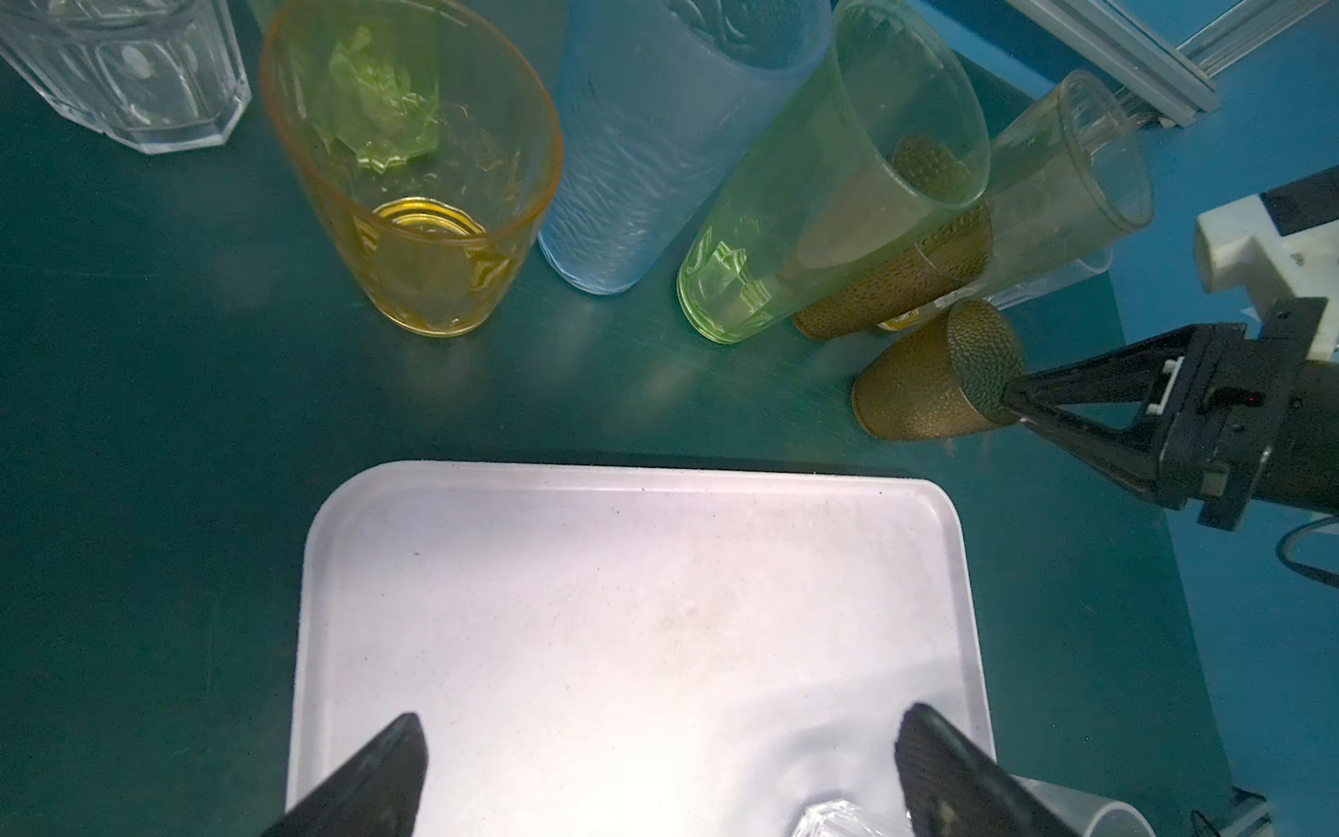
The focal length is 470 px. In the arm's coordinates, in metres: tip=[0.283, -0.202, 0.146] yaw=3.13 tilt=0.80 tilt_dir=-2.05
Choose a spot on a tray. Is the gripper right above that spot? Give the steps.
Tray: pixel (662, 649)
Going straight down, the gripper lands at: (530, 651)
Gap right in the image ≈ 0.065 m
Gap up in the image ≈ -0.003 m
Image right, in the arm's axes = (cos(yaw), sin(yaw)) = (cos(3.13), sin(3.13)) = (-1.000, 0.012)
Image up, in the arm's axes = (-sin(yaw), cos(yaw)) = (-0.012, -1.000)
Move = gap right * image right + gap up * image up = 0.065 * (-1.000, 0.012) + (-0.003) * (-0.012, -1.000) = (-0.065, 0.004) m
New position = tip + move = (0.283, -0.202) + (-0.065, 0.004) = (0.218, -0.198) m
Distance to move = sqrt((-0.065)^2 + 0.004^2) = 0.065 m
Lined up (within 0.02 m)? 0.065 >= 0.02, so no
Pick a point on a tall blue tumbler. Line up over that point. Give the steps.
Tall blue tumbler: pixel (681, 74)
Going straight down, the gripper lands at: (530, 651)
Gap right in the image ≈ 0.010 m
Gap up in the image ≈ 0.162 m
Image right, in the arm's axes = (cos(yaw), sin(yaw)) = (cos(3.13), sin(3.13)) = (-1.000, 0.012)
Image up, in the arm's axes = (-sin(yaw), cos(yaw)) = (-0.012, -1.000)
Move = gap right * image right + gap up * image up = 0.010 * (-1.000, 0.012) + 0.162 * (-0.012, -1.000) = (-0.012, -0.162) m
New position = tip + move = (0.283, -0.202) + (-0.012, -0.162) = (0.271, -0.364) m
Distance to move = sqrt((-0.012)^2 + (-0.162)^2) = 0.162 m
Lined up already (within 0.02 m)? 0.162 >= 0.02, so no
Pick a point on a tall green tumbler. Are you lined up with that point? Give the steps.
Tall green tumbler: pixel (867, 167)
Going straight down, the gripper lands at: (530, 651)
Gap right in the image ≈ 0.078 m
Gap up in the image ≈ 0.154 m
Image right, in the arm's axes = (cos(yaw), sin(yaw)) = (cos(3.13), sin(3.13)) = (-1.000, 0.012)
Image up, in the arm's axes = (-sin(yaw), cos(yaw)) = (-0.012, -1.000)
Move = gap right * image right + gap up * image up = 0.078 * (-1.000, 0.012) + 0.154 * (-0.012, -1.000) = (-0.080, -0.153) m
New position = tip + move = (0.283, -0.202) + (-0.080, -0.153) = (0.203, -0.355) m
Distance to move = sqrt((-0.080)^2 + (-0.153)^2) = 0.173 m
Lined up (within 0.02 m)? 0.173 >= 0.02, so no
